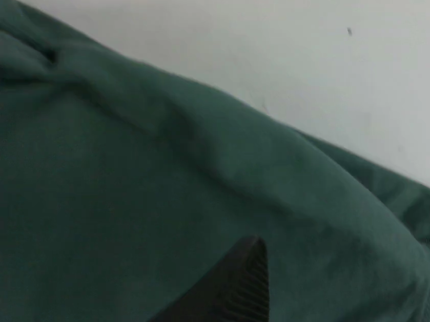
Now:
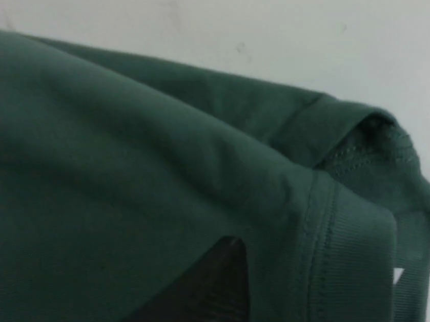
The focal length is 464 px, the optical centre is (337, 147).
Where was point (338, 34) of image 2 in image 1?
out of view
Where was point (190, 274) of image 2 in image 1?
on the gripper
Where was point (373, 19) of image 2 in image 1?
out of view
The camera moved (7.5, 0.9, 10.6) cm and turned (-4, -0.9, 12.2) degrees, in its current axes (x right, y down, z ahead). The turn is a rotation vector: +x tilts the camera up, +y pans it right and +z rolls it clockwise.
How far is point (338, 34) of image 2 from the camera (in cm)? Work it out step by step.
Match in image 1: out of view, so can't triangulate
Depth by eye ≈ 15.9 cm
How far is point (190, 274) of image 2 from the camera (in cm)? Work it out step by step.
Match in image 1: it moves with the camera, so can't triangulate
Depth by eye ≈ 9.3 cm
